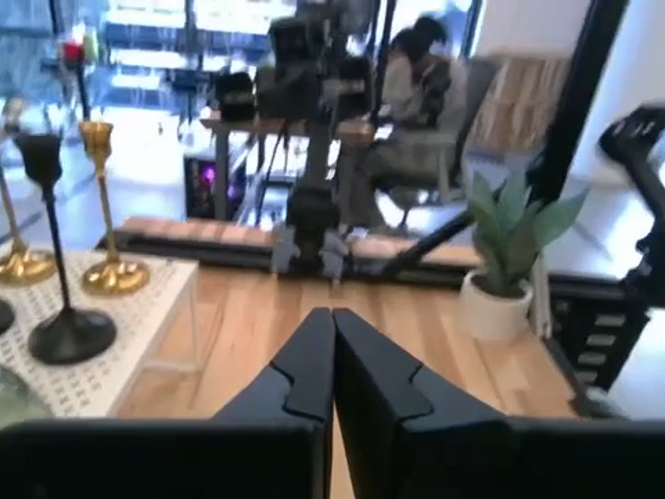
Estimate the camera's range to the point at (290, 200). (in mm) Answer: 756 millimetres, roughly.
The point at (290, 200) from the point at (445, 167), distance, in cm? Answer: Approximately 173.3 centimetres.
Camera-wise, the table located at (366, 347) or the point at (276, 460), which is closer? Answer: The point at (276, 460) is nearer the lens.
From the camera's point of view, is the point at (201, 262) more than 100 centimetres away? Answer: No
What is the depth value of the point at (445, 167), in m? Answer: 2.332 metres.
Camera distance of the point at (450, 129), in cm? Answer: It's about 224.4 centimetres away.
